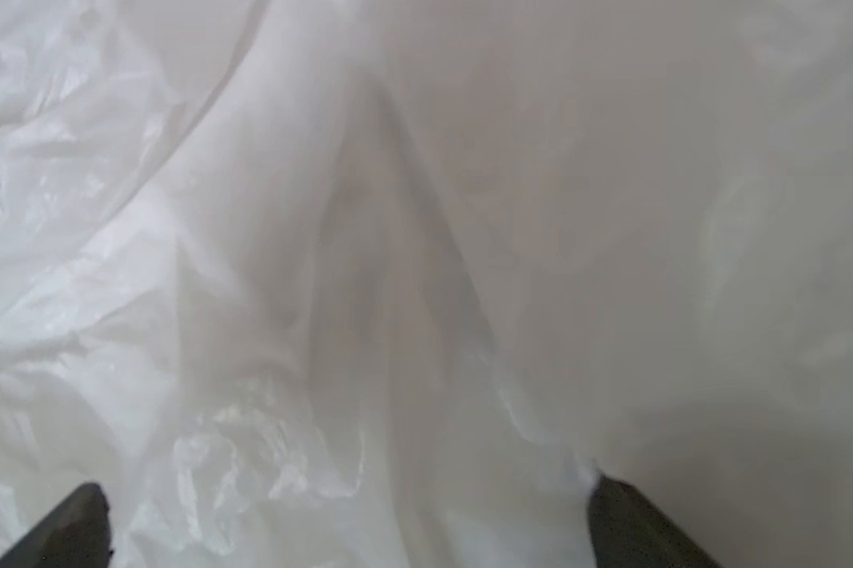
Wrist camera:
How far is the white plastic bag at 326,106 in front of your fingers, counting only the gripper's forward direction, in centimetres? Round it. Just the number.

5

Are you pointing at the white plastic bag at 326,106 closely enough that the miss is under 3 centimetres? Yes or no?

No

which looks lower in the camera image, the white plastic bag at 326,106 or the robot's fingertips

The robot's fingertips

